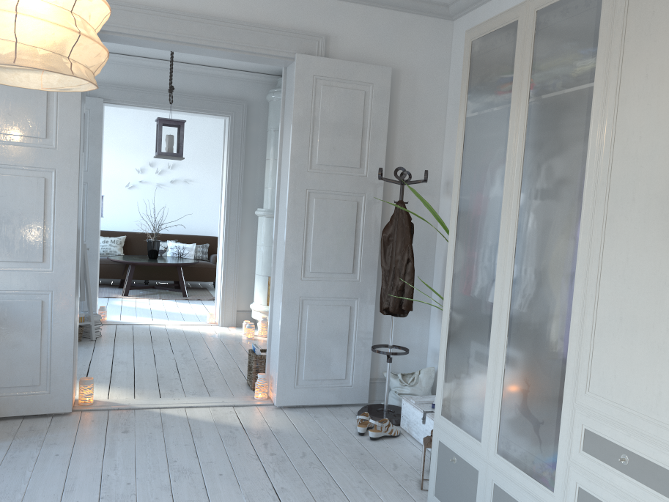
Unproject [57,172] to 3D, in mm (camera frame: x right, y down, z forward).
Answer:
(-1618, -457, 3856)

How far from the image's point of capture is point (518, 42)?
2484 mm

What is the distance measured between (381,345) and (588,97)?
7.61 ft

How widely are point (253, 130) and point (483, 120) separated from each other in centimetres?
280

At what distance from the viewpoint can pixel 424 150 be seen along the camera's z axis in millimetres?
4636

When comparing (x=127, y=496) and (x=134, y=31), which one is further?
(x=134, y=31)

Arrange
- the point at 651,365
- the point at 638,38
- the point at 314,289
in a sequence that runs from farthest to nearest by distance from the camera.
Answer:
1. the point at 314,289
2. the point at 638,38
3. the point at 651,365

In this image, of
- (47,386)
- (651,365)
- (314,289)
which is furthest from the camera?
(314,289)

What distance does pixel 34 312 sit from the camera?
3.85 meters

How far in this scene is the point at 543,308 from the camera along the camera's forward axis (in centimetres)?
430

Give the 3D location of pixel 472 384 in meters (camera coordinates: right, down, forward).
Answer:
(1.08, 1.04, 4.99)

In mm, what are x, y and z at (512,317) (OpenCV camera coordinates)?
(1314, 492, 4750)

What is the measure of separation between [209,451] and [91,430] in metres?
0.75

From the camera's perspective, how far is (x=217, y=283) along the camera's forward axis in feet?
24.5

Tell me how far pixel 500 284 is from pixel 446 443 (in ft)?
2.68

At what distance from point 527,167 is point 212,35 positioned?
7.93 ft

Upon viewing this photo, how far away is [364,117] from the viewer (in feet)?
14.5

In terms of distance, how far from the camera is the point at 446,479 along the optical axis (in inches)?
112

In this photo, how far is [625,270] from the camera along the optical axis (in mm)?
1881

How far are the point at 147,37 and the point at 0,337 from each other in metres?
1.98

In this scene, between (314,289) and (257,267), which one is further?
(257,267)

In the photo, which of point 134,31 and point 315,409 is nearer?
point 134,31

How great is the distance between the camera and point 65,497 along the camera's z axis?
114 inches
